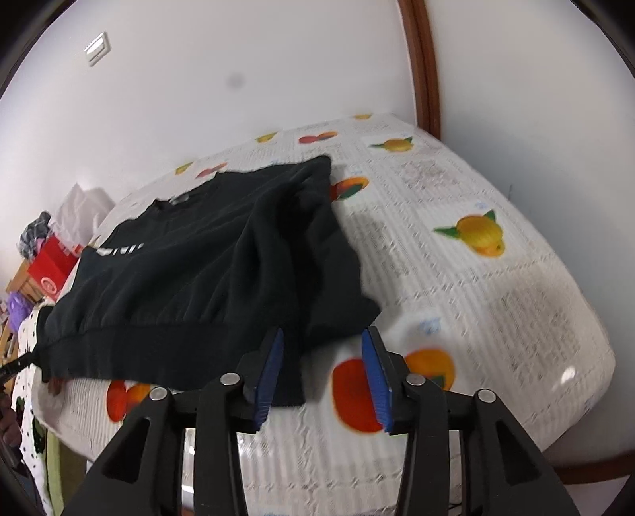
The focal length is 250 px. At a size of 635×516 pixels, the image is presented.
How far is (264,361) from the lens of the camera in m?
0.085

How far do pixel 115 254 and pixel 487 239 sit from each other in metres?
0.541

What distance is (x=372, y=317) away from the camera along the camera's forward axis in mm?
167

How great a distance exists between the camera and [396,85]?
1.665 feet

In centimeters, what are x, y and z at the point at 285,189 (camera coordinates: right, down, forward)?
(-3.5, -7.3, 25.4)

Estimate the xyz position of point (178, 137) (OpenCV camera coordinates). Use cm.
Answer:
(-38.7, -33.8, 54.3)

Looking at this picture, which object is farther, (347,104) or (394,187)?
(347,104)

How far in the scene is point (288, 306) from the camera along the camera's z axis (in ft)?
0.546

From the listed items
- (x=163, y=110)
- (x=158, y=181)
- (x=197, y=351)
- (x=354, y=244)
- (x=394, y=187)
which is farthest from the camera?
(x=158, y=181)

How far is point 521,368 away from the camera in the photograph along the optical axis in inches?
4.50

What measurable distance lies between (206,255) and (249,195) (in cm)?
11.9

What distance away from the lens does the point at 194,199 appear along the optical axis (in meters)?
0.367

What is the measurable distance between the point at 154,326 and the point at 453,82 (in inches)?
27.27

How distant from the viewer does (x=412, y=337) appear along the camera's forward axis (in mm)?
157

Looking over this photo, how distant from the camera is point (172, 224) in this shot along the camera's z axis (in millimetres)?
330

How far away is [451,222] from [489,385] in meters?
0.164

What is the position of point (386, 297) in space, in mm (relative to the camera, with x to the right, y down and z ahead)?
(54, 31, 185)

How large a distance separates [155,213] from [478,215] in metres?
0.494

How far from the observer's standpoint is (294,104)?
534 millimetres

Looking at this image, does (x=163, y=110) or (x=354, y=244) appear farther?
(x=163, y=110)

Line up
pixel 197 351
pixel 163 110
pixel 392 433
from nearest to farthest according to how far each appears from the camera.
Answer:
pixel 392 433, pixel 197 351, pixel 163 110

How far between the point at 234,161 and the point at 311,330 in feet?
1.493

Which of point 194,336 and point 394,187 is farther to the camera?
point 394,187
